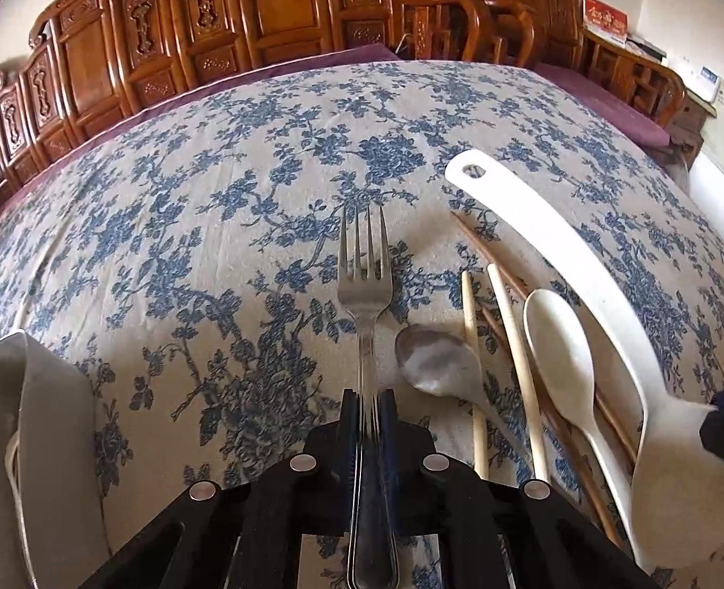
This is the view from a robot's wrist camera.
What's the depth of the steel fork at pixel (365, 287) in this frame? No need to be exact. 158 mm
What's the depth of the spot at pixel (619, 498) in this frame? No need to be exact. 87 mm
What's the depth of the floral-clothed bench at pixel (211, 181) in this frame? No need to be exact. 229 mm
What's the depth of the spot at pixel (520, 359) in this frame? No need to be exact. 114 mm
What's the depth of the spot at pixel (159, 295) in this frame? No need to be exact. 167 mm
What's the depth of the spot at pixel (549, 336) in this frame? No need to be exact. 127 mm
